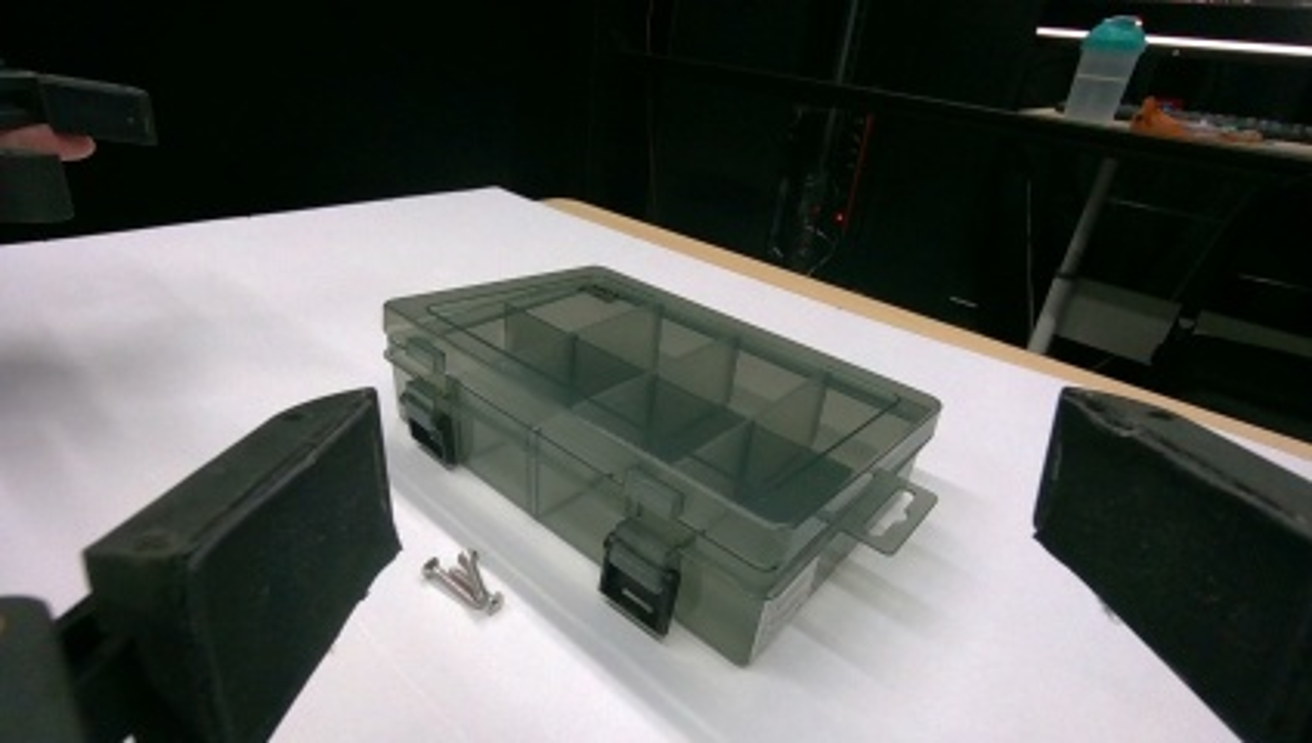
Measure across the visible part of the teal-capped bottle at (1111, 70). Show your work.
Real size ≈ 7.8 cm
Opposite edges: (1082, 58), (1127, 78)
Size in pixels = √((1127 - 1082)² + (78 - 58)²) = 49 px
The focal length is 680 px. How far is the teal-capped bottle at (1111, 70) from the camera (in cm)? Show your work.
Distance = focal length · real size / size in pixels = 680 · 7.8 / 49 = 108.2 cm
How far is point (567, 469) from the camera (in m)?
0.227
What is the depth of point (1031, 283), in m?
1.758
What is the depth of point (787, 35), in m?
1.781
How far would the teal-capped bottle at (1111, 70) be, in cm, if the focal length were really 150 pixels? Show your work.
Distance = focal length · real size / size in pixels = 150 · 7.8 / 49 = 23.9 cm
